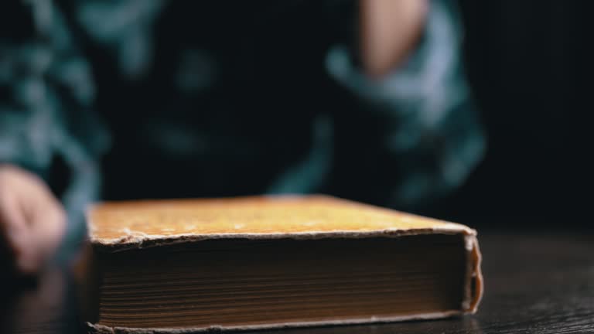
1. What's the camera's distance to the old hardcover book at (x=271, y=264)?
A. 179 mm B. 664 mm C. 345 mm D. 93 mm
C
